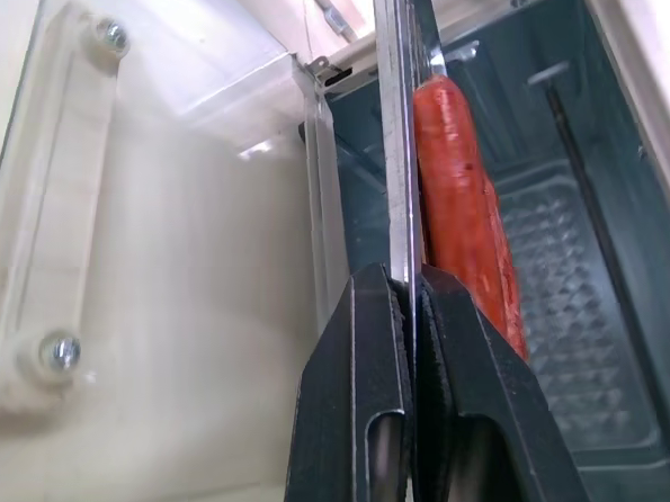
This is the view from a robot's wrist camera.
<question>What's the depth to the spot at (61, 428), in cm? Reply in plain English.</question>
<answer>I'd say 13.1 centimetres.</answer>
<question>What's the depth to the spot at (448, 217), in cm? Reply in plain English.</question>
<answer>I'd say 10.7 centimetres.</answer>
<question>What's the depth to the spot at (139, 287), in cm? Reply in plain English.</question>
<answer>I'd say 17.2 centimetres.</answer>
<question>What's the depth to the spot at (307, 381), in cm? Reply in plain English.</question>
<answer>I'd say 6.3 centimetres.</answer>
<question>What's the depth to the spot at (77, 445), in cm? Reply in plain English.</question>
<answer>I'd say 13.4 centimetres.</answer>
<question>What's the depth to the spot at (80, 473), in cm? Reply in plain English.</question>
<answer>I'd say 13.2 centimetres.</answer>
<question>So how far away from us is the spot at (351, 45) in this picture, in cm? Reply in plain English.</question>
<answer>The camera is 25.5 centimetres from the spot at (351, 45).</answer>
